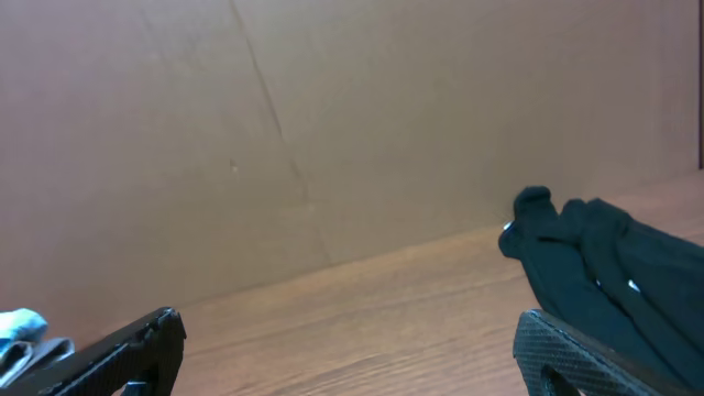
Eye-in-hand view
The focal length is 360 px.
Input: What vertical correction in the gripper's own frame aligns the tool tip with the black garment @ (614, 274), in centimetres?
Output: 17 down
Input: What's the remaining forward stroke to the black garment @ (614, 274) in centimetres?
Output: 25
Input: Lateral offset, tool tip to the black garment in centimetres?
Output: 29 right
